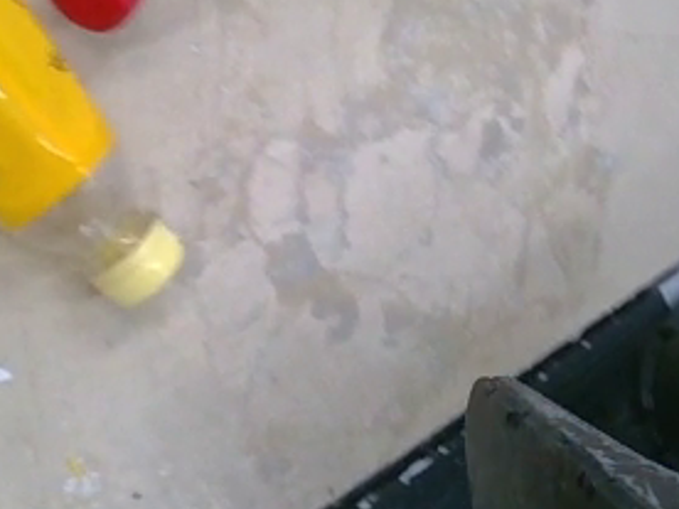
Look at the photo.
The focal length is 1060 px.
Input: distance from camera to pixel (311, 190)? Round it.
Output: 42 cm or so.
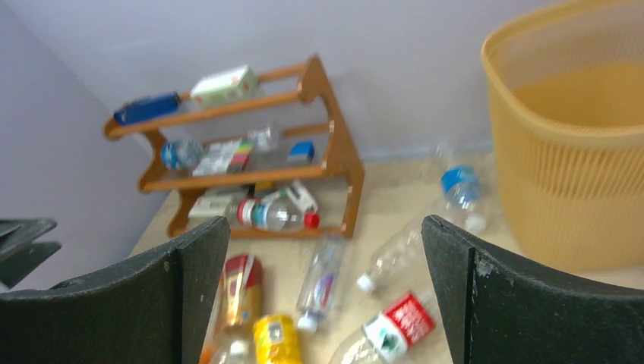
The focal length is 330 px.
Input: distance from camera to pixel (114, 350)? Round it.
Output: 7 cm or so.
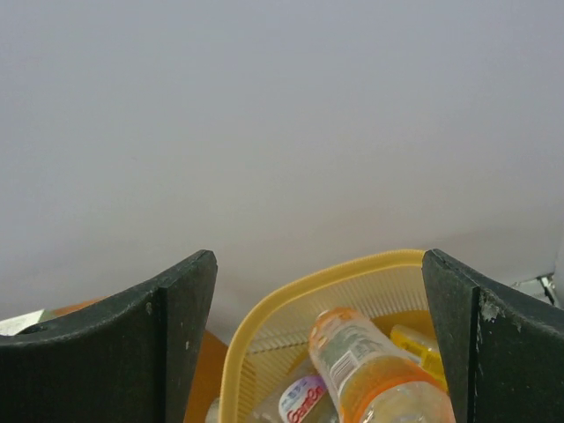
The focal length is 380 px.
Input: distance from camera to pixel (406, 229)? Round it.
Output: 49 cm or so.
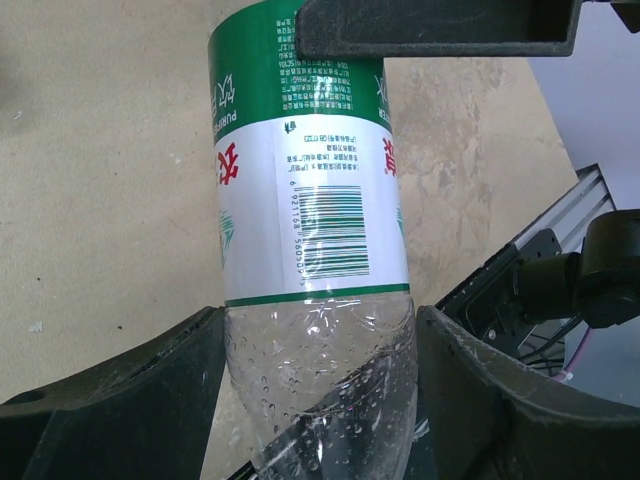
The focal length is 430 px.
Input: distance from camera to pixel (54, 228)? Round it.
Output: 24 cm or so.
